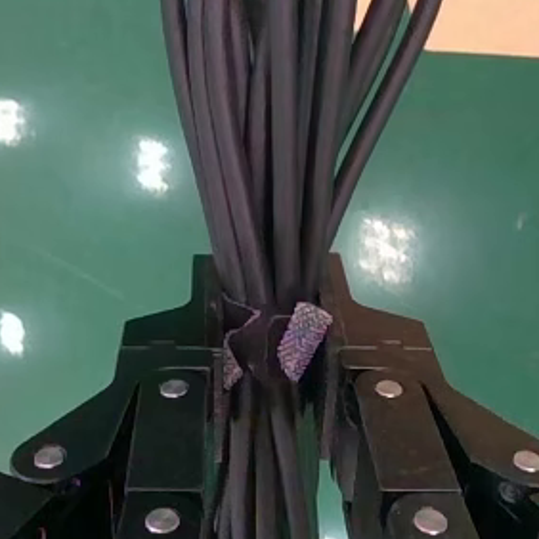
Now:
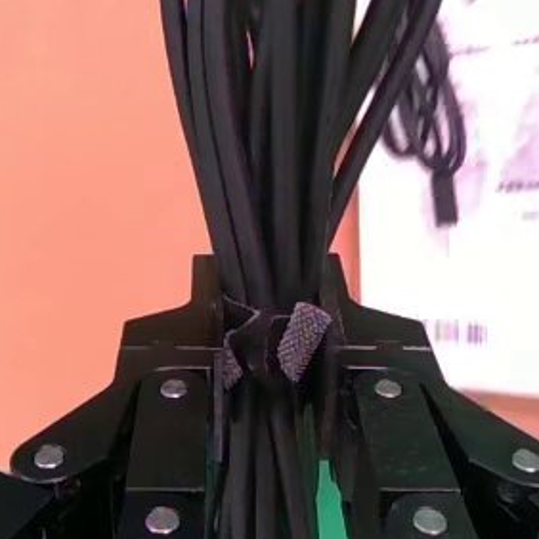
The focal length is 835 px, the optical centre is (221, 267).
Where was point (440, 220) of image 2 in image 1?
out of view
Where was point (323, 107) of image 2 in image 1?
moved
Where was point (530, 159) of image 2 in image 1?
out of view
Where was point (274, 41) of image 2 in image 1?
moved
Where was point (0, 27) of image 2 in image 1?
out of view
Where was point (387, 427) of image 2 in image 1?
on the gripper
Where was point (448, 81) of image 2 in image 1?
out of view
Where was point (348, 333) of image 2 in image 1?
on the gripper
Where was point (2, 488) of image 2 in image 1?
on the gripper
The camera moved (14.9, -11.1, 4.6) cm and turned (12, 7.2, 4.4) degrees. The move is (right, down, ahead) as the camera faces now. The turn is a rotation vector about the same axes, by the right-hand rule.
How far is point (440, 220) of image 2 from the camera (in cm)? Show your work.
In image 1: out of view, so can't triangulate
Depth ≈ 30.2 cm
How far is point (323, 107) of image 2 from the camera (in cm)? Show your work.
In image 1: it moved, so can't triangulate
Depth ≈ 14.0 cm
